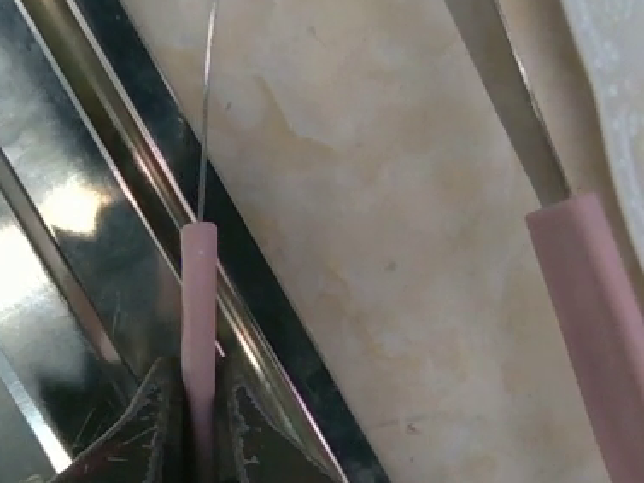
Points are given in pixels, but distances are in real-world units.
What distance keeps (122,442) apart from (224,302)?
80mm

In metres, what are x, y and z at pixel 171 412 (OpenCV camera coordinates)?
(-0.023, 0.026, 0.110)

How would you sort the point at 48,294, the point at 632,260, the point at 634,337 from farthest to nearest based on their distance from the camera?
the point at 632,260, the point at 48,294, the point at 634,337

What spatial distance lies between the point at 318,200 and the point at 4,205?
0.076 meters

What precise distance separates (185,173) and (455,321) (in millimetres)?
79

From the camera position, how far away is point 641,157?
0.653 feet

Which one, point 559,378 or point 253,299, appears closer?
point 253,299

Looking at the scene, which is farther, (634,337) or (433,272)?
(433,272)

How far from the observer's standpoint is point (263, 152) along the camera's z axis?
0.182 metres

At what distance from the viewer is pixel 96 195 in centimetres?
16.9

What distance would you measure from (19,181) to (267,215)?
5.9 centimetres

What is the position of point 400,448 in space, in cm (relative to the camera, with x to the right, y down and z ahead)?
(2.0, 5.3, 19.1)

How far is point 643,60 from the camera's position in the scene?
0.670 feet

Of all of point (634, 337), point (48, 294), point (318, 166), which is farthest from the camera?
point (318, 166)

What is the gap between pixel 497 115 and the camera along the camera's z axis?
0.200 metres

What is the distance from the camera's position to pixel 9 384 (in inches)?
6.41

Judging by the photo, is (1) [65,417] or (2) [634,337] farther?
(1) [65,417]

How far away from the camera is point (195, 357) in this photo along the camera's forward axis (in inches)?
4.79

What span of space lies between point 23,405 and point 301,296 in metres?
0.072

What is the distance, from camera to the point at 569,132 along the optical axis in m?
0.206

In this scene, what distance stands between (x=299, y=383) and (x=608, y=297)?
0.074m

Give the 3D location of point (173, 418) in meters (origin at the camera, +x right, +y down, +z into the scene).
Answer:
(-0.022, 0.027, 0.108)

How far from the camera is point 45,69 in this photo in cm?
16.6
